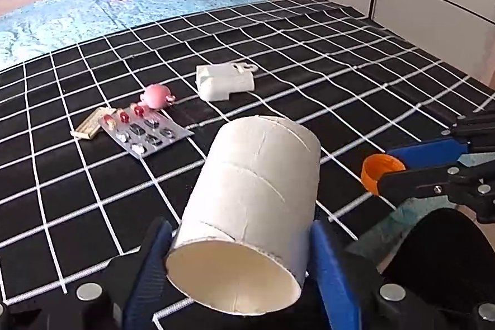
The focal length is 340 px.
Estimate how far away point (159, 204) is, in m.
0.251
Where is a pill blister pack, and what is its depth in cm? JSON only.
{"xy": [142, 130], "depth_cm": 31.9}
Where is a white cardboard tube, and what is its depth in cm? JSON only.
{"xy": [238, 254], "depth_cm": 10.4}
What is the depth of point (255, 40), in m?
0.497
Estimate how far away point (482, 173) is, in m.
0.146
